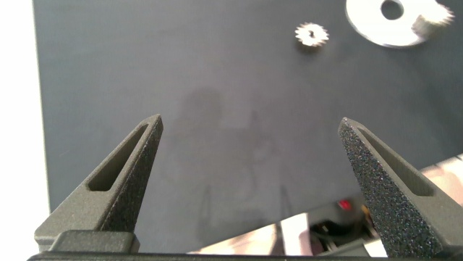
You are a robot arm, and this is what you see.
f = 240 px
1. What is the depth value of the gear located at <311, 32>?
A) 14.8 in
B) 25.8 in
A) 14.8 in
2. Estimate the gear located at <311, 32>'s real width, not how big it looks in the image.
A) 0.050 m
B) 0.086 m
A) 0.050 m
